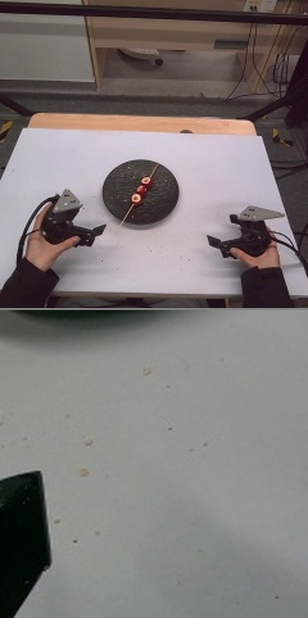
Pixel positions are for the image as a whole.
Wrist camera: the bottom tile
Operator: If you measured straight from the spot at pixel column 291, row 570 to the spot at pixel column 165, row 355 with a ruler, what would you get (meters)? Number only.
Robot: 0.106
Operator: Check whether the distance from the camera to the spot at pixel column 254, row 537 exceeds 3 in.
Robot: yes
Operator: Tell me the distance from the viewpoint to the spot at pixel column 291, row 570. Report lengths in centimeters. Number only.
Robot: 11.6
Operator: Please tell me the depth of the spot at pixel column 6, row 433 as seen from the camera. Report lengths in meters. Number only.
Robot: 0.179
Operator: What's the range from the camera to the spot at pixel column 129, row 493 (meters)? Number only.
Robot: 0.146
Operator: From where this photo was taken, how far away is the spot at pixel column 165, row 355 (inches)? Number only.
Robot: 7.1
